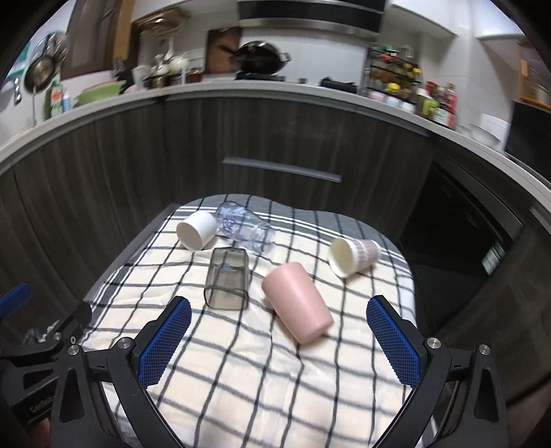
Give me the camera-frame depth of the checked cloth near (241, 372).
About 9.3 inches
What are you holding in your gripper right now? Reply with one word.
Nothing
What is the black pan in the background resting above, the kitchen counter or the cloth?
The kitchen counter
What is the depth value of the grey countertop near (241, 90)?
About 30.2 inches
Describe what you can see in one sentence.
Several small rounded and cylindrical objects lie on a striped, checked cloth in a kitchen with dark wood cabinets, with your open gripper's blue-padded fingers in the foreground.
